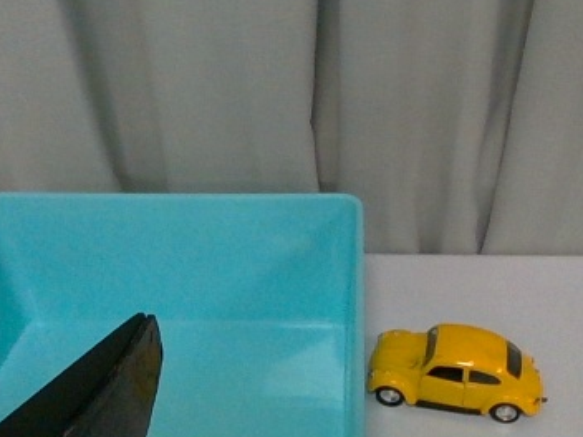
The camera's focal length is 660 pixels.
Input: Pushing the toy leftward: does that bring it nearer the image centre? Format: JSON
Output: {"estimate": "yes"}
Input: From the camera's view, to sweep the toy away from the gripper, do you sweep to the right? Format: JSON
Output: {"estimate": "yes"}
